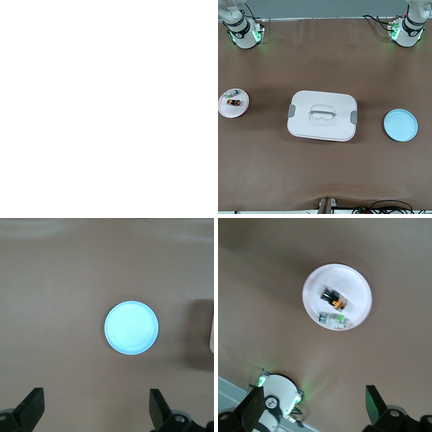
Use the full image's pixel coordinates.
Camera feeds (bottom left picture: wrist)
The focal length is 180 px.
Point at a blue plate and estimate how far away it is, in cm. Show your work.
Location: (131, 327)
Opposite edges: (104, 327), (158, 327)
Apparent span = 158 - 104 = 54 px
Actual span ~ 18.9 cm
Depth = focal length * actual span / apparent span = 180 * 18.9 / 54 = 63.0 cm
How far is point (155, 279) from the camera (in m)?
0.630
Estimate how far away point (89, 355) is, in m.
0.645
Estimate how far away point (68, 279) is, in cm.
62.8
